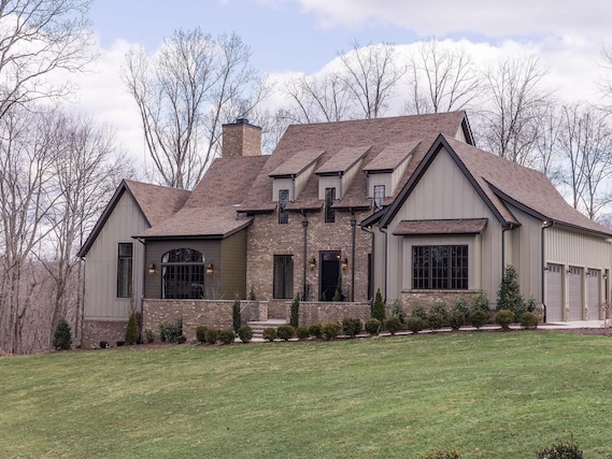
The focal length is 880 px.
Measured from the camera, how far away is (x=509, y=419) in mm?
13127

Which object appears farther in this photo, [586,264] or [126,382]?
[586,264]

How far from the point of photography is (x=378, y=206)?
105 ft

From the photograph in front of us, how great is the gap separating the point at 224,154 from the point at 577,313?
1731 cm

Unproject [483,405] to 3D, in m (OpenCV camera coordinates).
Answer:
(2.90, 2.88, 14.42)

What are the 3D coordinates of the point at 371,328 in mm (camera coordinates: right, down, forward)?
(1970, 2971, 26496)

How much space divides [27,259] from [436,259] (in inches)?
1230

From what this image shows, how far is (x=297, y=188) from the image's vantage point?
112ft

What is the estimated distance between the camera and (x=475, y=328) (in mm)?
25975

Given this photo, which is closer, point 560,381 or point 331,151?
point 560,381

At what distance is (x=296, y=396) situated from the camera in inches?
695

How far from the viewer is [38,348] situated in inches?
2106

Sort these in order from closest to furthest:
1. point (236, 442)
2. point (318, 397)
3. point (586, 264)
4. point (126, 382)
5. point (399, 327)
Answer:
point (236, 442)
point (318, 397)
point (126, 382)
point (399, 327)
point (586, 264)

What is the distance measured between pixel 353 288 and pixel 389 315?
3.73 m

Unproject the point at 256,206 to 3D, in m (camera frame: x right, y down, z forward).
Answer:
(-1.93, -0.88, 34.47)

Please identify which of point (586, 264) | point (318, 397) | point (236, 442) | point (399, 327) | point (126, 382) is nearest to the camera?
point (236, 442)

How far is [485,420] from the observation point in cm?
1330

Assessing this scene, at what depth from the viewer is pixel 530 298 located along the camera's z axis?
27503 mm

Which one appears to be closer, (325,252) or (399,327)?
(399,327)

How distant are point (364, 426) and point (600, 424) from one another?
373 centimetres

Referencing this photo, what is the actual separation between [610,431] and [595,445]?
2.12 ft

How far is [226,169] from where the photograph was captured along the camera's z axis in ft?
126

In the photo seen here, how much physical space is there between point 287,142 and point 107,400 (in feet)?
62.5
